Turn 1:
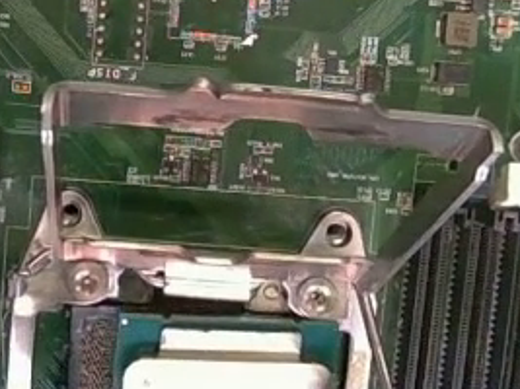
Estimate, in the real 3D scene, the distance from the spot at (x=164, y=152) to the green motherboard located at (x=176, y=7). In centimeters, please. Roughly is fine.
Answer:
3 centimetres.
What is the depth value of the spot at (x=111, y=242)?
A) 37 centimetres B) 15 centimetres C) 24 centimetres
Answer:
B)
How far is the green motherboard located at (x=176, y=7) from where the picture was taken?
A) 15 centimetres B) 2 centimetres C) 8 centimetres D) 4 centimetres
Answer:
A)
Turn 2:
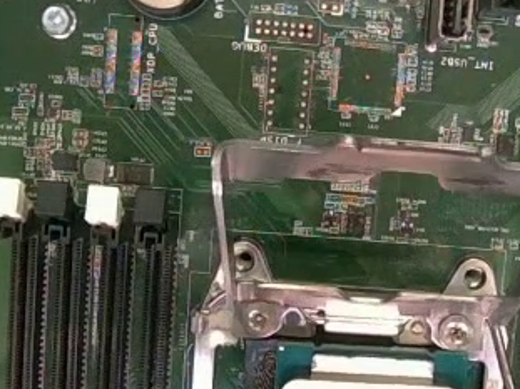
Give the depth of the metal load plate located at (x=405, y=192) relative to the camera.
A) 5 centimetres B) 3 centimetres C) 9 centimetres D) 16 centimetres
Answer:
D)
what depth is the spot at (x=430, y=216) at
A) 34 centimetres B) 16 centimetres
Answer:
B)
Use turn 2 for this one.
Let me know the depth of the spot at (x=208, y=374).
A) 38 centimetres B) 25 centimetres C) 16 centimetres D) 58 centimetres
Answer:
C)
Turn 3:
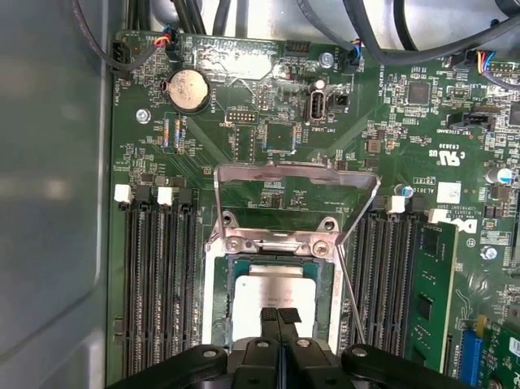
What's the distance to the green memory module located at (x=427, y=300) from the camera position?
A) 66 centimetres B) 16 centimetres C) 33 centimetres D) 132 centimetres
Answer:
B)
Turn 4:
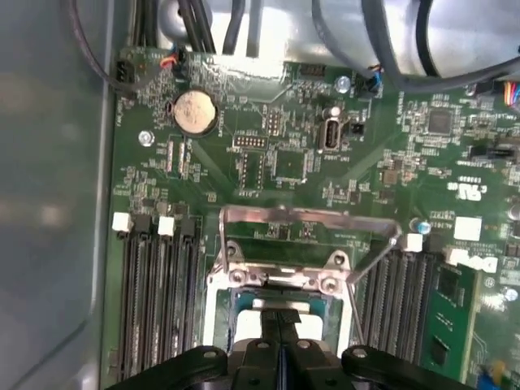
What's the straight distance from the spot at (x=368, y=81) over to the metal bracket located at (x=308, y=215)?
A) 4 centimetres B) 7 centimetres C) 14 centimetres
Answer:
B)
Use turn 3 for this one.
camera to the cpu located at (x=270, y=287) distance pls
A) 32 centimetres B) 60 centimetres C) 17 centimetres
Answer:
C)
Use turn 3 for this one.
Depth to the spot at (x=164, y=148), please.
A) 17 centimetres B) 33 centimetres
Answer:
A)
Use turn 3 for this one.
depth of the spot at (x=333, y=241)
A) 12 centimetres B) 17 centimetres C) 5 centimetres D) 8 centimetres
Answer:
B)
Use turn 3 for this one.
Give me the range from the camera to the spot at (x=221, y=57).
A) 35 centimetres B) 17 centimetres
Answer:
B)
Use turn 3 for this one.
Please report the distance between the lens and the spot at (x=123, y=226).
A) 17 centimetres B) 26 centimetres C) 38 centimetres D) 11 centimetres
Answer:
A)
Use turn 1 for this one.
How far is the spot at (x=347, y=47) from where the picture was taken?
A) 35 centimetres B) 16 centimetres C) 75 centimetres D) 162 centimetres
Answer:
B)
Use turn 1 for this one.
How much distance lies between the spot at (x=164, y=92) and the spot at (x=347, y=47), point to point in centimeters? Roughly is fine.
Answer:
4 centimetres.
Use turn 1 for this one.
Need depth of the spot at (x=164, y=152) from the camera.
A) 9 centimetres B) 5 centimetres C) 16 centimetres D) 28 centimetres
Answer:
C)
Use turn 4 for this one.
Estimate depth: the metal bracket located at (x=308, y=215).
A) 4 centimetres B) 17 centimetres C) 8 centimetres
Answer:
B)
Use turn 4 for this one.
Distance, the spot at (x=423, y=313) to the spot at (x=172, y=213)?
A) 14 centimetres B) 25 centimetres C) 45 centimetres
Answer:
A)
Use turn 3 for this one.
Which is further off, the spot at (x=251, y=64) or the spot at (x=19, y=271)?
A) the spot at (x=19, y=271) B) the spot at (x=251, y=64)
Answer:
B)
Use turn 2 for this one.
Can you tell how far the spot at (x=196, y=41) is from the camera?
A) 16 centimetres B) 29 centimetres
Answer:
A)
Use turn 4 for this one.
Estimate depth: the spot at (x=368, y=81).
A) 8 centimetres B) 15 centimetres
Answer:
B)
